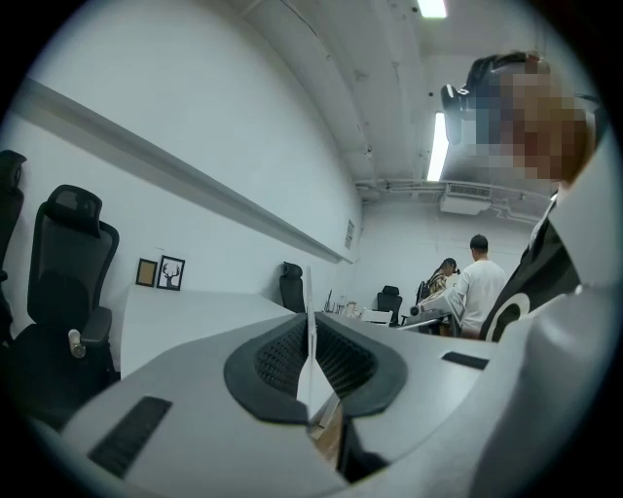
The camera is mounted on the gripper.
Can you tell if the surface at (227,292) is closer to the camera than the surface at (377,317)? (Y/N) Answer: Y
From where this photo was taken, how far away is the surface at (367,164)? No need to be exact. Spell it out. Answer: seven feet
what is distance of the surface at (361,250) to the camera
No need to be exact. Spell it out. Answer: ten feet
